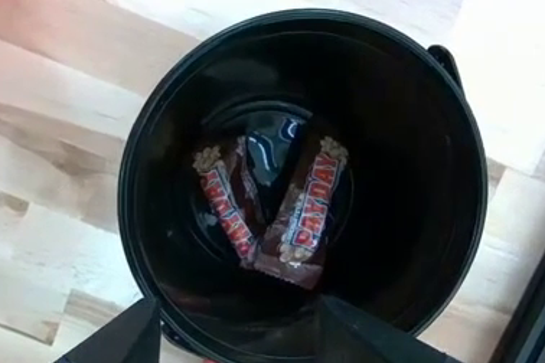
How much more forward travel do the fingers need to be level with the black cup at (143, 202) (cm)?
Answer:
9.9 centimetres
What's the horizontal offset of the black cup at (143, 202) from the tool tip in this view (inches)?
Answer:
left by 1.5 inches
